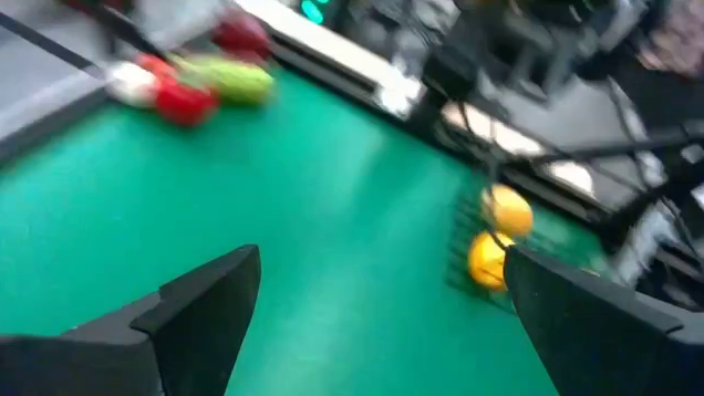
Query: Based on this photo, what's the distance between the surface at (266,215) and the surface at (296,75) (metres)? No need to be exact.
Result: 0.28 m
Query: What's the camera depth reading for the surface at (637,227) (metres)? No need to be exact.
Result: 0.56 m
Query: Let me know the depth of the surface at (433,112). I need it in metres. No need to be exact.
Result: 0.55 m
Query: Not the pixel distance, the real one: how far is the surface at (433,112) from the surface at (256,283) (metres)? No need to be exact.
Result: 0.50 m
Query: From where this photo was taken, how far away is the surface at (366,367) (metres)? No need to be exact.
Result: 0.34 m
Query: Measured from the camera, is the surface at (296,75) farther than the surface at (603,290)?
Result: yes
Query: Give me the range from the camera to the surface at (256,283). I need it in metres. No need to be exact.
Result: 0.10 m
